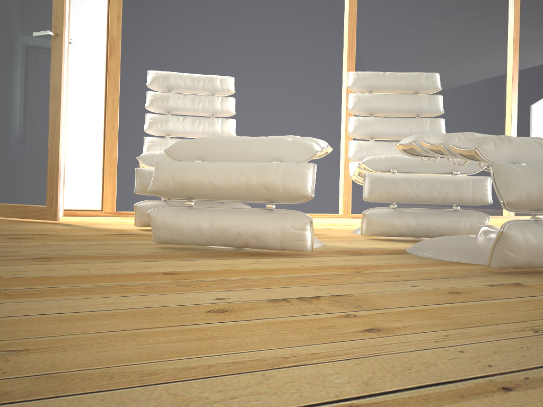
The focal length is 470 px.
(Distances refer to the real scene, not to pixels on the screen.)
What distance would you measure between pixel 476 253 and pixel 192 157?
998mm

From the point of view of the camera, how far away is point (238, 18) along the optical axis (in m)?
3.59

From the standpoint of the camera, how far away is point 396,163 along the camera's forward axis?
2.17m

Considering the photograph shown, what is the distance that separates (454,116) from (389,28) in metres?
1.03

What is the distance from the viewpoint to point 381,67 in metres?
4.08

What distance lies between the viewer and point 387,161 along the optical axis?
85.8 inches

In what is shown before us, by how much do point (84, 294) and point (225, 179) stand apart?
27.9 inches

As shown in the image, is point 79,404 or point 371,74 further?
point 371,74

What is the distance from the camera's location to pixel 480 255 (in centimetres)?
147

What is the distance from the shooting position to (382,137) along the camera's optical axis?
9.13 feet

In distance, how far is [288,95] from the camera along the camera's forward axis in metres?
3.75

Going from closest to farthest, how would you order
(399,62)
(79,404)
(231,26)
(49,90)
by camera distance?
(79,404), (49,90), (231,26), (399,62)

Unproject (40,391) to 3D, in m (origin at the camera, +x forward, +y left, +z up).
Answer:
(0.46, 0.23, -0.20)

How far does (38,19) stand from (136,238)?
1505 millimetres

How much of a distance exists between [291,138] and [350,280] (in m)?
0.79

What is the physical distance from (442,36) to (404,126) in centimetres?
206

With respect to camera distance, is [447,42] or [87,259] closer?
[87,259]

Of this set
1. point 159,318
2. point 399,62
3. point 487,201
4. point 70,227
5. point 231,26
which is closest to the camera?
point 159,318

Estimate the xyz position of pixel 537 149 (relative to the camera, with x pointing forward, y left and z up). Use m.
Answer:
(1.40, -0.79, 0.12)

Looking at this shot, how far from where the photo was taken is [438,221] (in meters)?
2.09

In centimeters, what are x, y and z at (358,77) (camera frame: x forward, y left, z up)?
(287, -53, 69)

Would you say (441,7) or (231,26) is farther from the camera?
(441,7)

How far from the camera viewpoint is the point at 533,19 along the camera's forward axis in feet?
15.6
